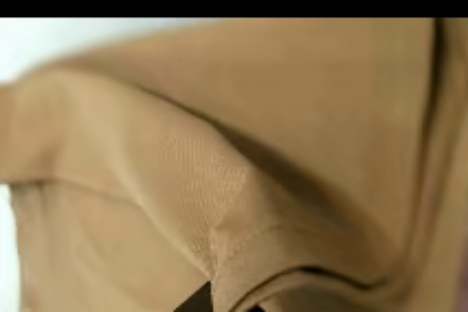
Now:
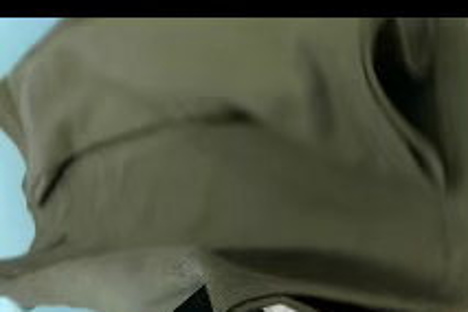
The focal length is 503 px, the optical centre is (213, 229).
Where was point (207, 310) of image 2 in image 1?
on the gripper
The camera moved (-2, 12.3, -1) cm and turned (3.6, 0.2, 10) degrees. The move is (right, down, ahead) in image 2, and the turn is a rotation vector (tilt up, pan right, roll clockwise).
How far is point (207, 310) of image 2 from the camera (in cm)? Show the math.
Same point in image 1: it moves with the camera, so can't triangulate
Depth ~ 13.8 cm
